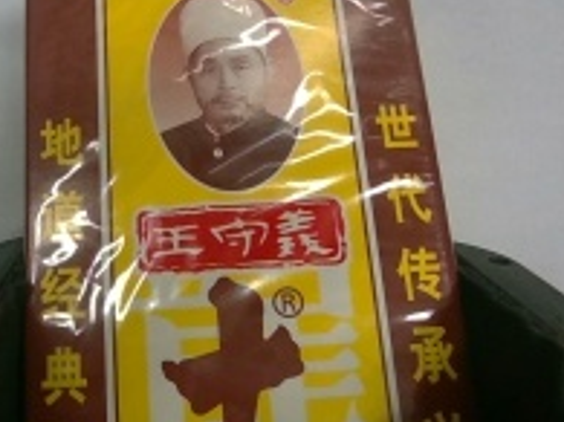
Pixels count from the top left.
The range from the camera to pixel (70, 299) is 7.4 cm.
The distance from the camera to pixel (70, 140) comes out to 8.4 cm.
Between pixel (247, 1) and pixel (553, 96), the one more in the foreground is pixel (247, 1).
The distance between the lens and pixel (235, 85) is 9.2 cm.
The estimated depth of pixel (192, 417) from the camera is 7.6 cm.
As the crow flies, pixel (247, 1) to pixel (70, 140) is 3.4 cm.
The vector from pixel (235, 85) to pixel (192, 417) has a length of 4.7 cm.
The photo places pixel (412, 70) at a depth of 9.8 cm.
